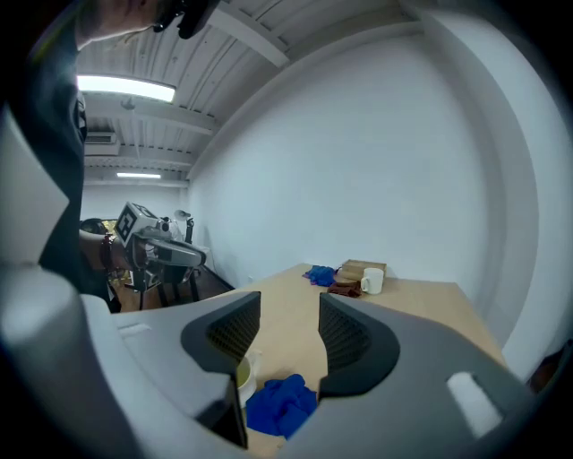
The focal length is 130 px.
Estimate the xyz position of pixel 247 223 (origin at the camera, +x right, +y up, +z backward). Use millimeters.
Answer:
(-441, 54, -1441)

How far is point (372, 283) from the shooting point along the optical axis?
1.679ft

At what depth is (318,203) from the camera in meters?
0.910

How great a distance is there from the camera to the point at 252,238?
1.408 metres

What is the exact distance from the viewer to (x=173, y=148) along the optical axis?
2114 millimetres

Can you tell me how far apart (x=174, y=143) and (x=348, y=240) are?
343.7 centimetres

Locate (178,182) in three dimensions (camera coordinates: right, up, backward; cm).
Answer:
(-292.2, 123.6, -294.3)

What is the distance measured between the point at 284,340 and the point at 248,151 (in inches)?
63.74

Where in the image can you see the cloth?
[281,406]

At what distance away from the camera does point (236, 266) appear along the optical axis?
1.671 meters

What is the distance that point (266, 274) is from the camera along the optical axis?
1.319 meters

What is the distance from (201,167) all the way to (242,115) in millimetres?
1452

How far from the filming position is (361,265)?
71.9 centimetres

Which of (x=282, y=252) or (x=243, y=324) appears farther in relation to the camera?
(x=282, y=252)

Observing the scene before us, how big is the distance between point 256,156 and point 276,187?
470 mm

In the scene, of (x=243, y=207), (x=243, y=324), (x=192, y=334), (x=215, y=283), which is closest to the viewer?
(x=192, y=334)

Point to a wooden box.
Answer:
(363, 268)

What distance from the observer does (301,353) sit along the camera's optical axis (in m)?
0.286

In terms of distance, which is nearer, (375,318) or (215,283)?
(375,318)
